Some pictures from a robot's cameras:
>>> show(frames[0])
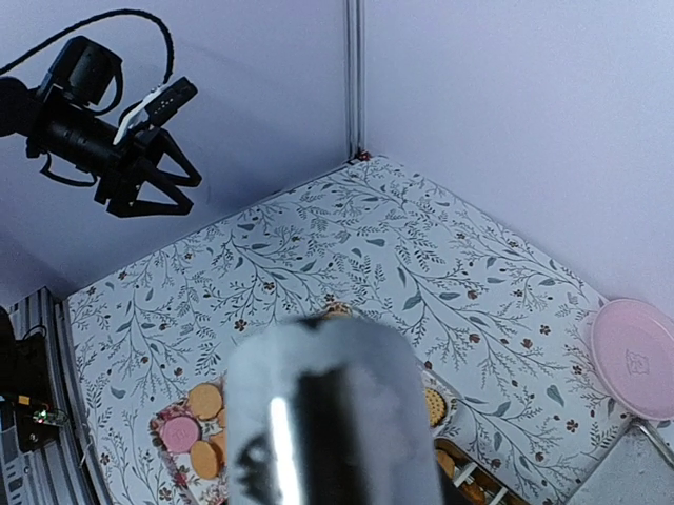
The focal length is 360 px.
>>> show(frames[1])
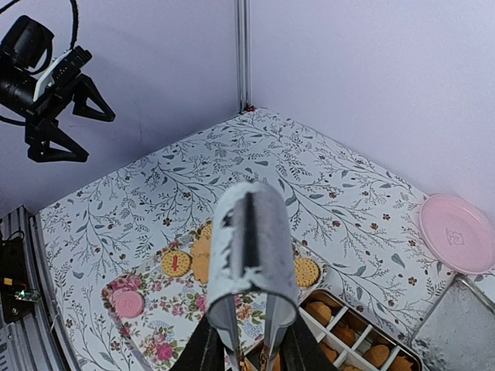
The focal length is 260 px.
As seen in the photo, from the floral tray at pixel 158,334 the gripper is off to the right.
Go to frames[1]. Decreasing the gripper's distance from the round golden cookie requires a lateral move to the left.
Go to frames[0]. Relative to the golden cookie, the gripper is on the right.
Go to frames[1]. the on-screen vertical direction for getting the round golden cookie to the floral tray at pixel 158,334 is down
